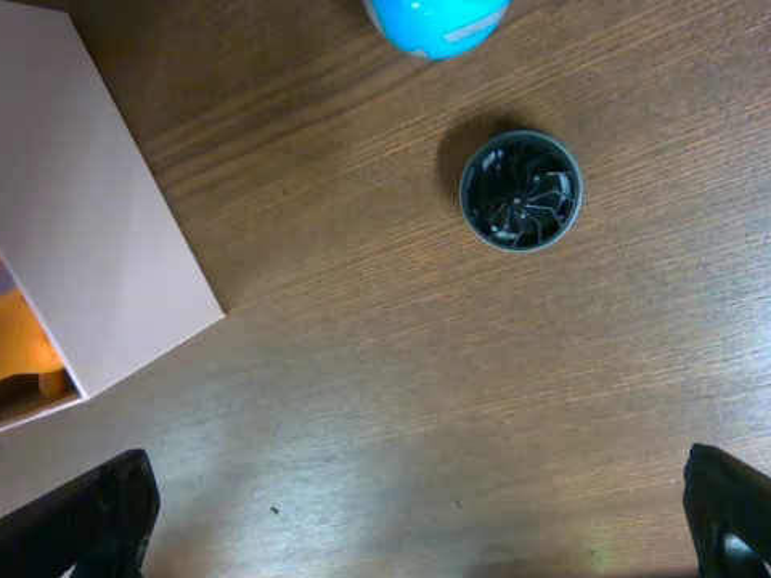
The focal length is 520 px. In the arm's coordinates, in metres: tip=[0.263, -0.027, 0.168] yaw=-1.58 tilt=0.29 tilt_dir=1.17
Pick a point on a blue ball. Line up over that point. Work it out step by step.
Blue ball: pixel (434, 29)
Going straight down, the gripper lands at: (506, 247)
Gap right in the image ≈ -0.028 m
Gap up in the image ≈ 0.094 m
Image right, in the arm's axes = (cos(yaw), sin(yaw)) = (cos(-1.58), sin(-1.58)) = (-0.009, -1.000)
Image up, in the arm's axes = (-sin(yaw), cos(yaw)) = (1.000, -0.009)
Move = gap right · image right + gap up · image up = -0.028 · (-0.009, -1.000) + 0.094 · (1.000, -0.009) = (0.094, 0.027) m
Target = tip + move = (0.263, -0.027) + (0.094, 0.027) = (0.357, 0.000) m
Distance to move = √(0.094² + 0.027²) = 0.098 m
Lined up to begin with (within 0.02 m)? 0.098 ≥ 0.02, so no
